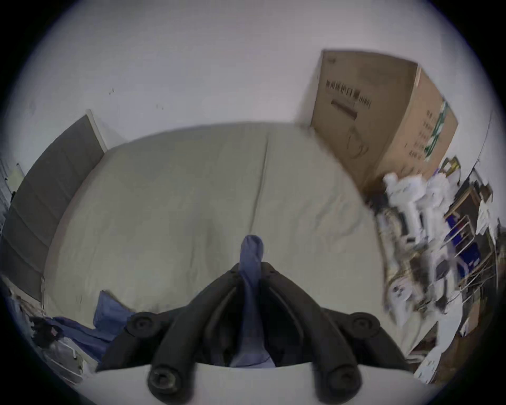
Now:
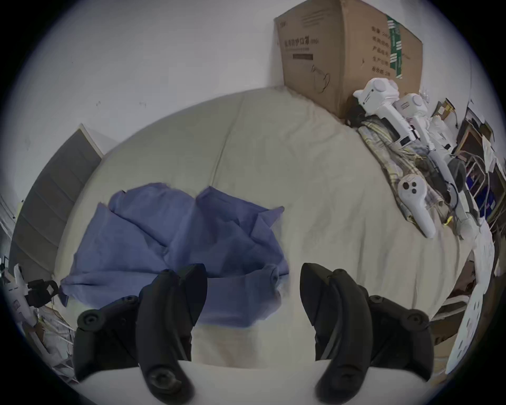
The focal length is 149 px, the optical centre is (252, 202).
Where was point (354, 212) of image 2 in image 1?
[354, 310]
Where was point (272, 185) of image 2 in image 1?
[301, 282]
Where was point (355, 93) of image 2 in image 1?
[386, 178]
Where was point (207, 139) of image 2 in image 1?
[235, 197]
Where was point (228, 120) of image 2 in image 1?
[257, 172]
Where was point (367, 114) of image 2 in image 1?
[389, 204]
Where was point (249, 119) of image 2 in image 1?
[280, 179]
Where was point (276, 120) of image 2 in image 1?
[307, 189]
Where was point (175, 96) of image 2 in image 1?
[197, 109]
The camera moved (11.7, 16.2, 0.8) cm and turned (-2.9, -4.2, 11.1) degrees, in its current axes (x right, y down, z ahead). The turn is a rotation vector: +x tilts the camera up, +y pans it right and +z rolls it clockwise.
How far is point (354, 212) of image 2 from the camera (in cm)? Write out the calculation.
In image 1: (354, 310)
Lens distortion: too large to triangulate
Estimated depth ≈ 21.0 cm
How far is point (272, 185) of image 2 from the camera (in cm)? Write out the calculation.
In image 1: (301, 282)
Lens distortion: too large to triangulate
Estimated depth ≈ 26.8 cm
